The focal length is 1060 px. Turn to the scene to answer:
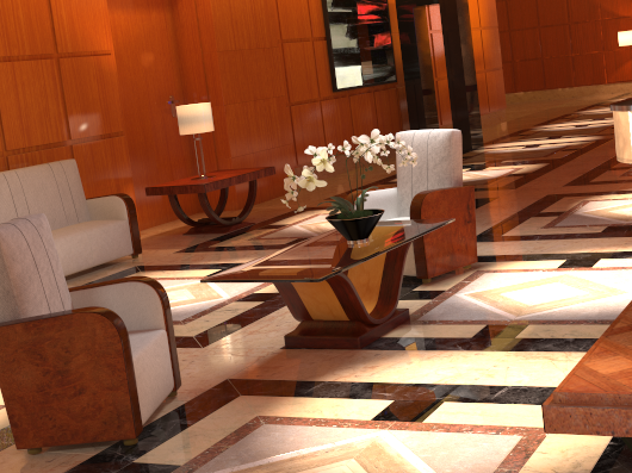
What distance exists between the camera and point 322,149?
19.6 ft

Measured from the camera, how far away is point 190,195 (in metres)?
12.1

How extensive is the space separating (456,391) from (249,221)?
6.55m

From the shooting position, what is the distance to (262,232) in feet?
33.1

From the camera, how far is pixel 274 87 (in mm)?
12778

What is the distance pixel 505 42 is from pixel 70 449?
23805 millimetres

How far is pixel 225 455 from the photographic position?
14.1 ft

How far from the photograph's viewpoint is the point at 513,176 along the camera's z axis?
11865 millimetres

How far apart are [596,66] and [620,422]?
24.6 meters

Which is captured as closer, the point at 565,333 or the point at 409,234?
the point at 565,333

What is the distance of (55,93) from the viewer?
9784 millimetres

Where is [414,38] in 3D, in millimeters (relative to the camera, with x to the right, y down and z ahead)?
(1482, -2988, 15760)

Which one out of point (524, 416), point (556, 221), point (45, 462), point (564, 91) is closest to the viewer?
point (524, 416)

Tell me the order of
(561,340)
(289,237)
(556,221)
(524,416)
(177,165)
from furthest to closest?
(177,165) → (289,237) → (556,221) → (561,340) → (524,416)

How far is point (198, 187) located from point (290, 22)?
4188 millimetres

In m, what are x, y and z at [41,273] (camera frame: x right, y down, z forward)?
(-1.21, 0.16, 4.80)

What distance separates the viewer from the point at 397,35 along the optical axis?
16292mm

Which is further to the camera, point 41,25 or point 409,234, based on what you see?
point 41,25

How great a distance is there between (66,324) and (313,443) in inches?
44.6

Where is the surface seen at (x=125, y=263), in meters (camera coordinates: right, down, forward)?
(-1.63, 0.23, 9.33)

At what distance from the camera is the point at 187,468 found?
4.22 metres

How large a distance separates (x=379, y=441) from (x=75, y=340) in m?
1.33

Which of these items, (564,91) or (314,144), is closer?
(314,144)
